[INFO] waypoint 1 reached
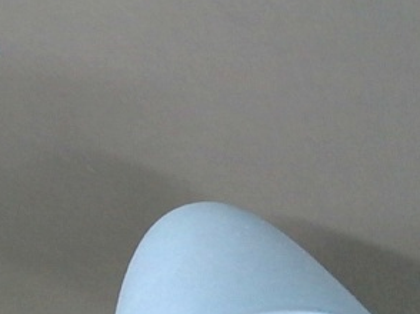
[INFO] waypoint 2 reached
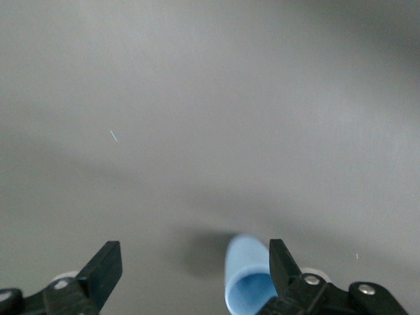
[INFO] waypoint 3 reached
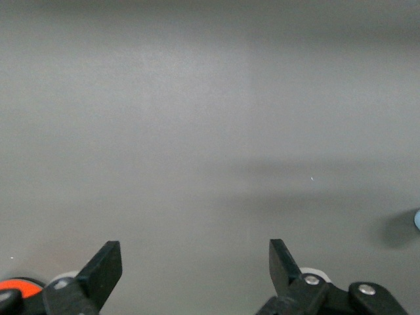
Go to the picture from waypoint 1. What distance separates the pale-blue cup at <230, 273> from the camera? 6in
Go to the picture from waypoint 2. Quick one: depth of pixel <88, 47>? 14in
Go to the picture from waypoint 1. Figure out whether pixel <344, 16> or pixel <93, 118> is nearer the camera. pixel <344, 16>
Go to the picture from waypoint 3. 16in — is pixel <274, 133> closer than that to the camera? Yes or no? no
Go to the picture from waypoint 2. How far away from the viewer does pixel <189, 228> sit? 16in
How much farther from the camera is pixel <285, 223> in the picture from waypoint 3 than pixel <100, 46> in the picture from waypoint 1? 10in
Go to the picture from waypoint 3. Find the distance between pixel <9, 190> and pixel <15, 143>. 4in
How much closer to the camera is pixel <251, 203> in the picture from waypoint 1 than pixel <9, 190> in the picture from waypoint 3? 11in
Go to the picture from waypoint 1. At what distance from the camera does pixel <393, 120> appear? 11in
